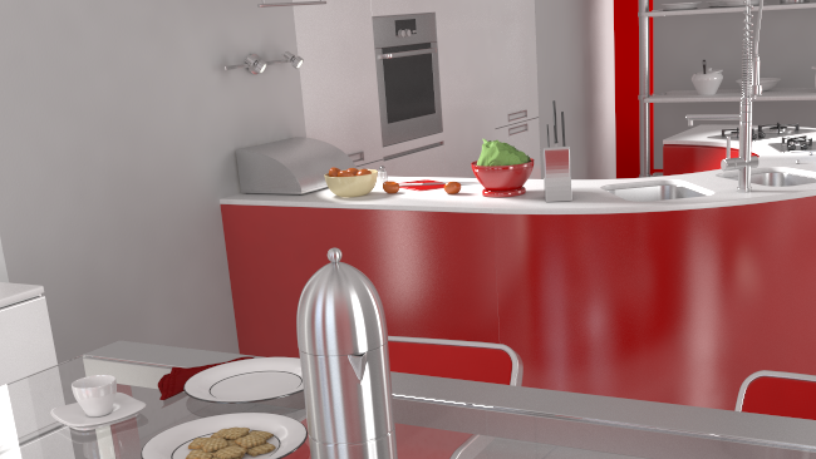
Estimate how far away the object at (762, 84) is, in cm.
691.3
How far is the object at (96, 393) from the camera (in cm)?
162.7
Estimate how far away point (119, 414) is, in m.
1.623
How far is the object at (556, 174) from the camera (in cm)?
386.4
